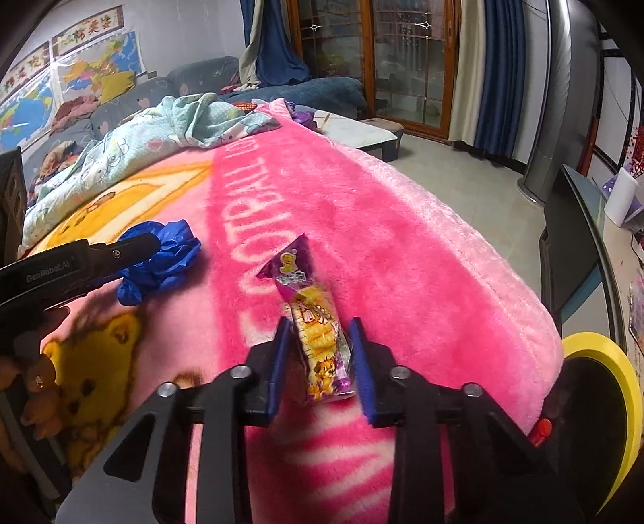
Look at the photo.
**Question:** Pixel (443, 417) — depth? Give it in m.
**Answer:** Looks like 0.061 m.

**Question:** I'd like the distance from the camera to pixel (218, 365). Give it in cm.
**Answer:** 11.3 cm.

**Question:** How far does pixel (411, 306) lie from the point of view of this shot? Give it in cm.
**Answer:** 12.8 cm from the camera.

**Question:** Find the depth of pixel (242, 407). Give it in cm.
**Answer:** It's roughly 6.4 cm from the lens.

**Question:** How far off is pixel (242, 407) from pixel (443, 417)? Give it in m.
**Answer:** They're about 0.063 m apart.

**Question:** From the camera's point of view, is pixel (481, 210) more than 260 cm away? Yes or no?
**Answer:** no

